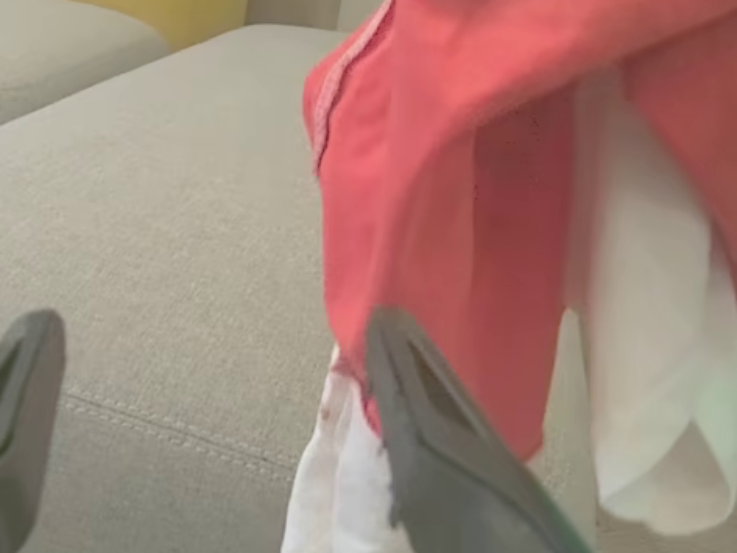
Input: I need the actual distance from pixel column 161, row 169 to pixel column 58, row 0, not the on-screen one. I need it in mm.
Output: 823 millimeters
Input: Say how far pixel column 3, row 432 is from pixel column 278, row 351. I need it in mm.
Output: 345 millimeters
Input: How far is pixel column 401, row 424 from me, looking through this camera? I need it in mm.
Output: 95 millimeters
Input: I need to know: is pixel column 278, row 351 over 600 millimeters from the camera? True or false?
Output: false
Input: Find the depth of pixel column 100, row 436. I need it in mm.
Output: 401 millimeters
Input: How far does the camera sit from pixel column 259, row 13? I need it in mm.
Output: 1562 millimeters
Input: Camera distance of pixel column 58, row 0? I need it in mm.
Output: 1222 millimeters
